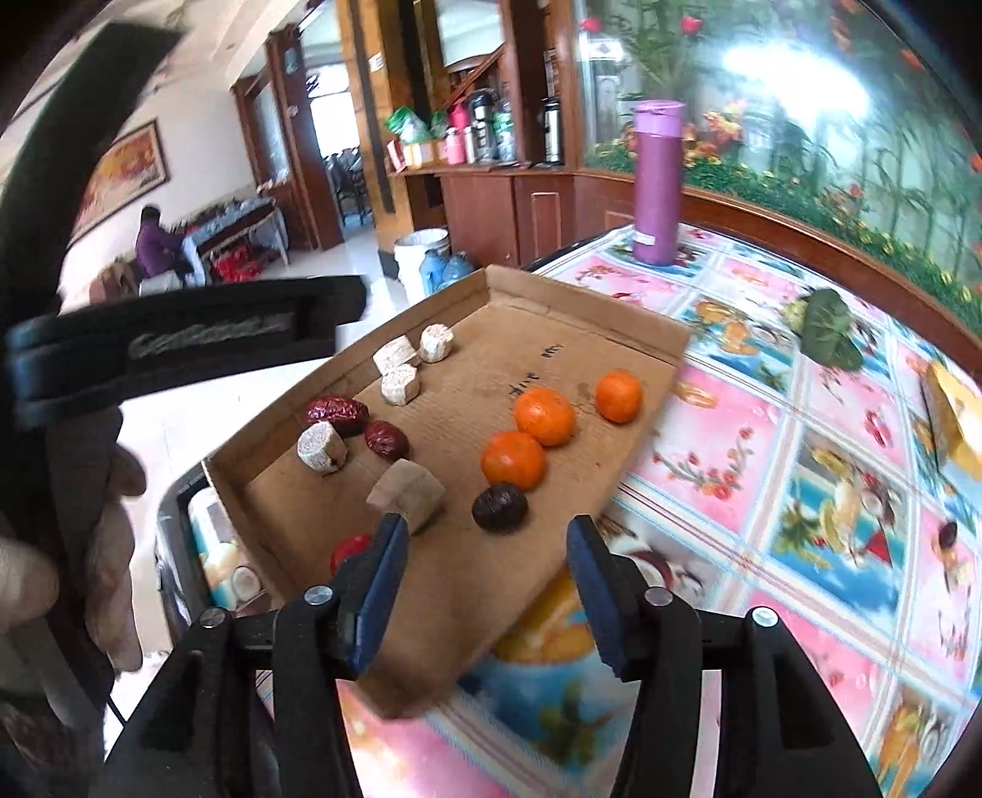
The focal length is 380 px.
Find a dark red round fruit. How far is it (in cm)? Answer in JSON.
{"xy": [345, 544], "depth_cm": 16.2}
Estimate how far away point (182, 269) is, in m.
2.341
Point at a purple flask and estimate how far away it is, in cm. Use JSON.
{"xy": [663, 220], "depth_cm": 37.6}
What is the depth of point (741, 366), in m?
0.265
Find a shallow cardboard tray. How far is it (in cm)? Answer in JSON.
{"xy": [523, 331], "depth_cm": 31.6}
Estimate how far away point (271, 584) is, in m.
0.138
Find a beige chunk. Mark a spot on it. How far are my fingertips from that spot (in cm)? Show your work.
Where the fingertips would meet: at (488, 527), depth ≈ 12.9 cm
Beige chunk: at (407, 488), depth ≈ 17.5 cm
Forward = object depth - fingertip depth = 17.5 - 12.9 = 4.6 cm
Right of the fingertips ≈ -3.8 cm
Down from the fingertips ≈ -0.6 cm
Straight-line distance = √(forward² + right² + down²) = √(4.6² + (-3.8)² + (-0.6)²) = 6.0 cm
